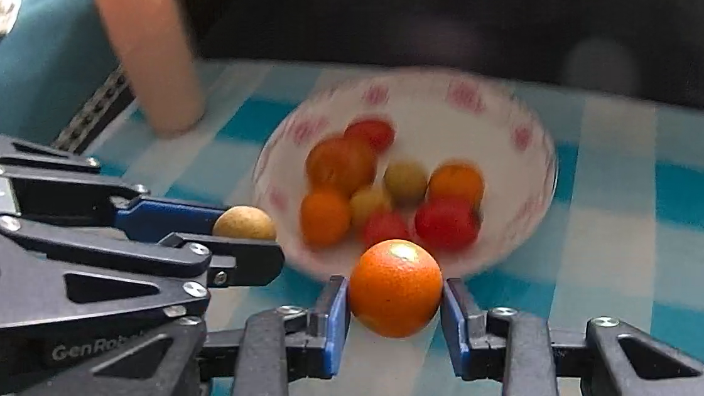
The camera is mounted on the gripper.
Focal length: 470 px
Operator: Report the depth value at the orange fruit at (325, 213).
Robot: 9.9 inches
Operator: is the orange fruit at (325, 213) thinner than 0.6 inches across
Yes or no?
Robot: No
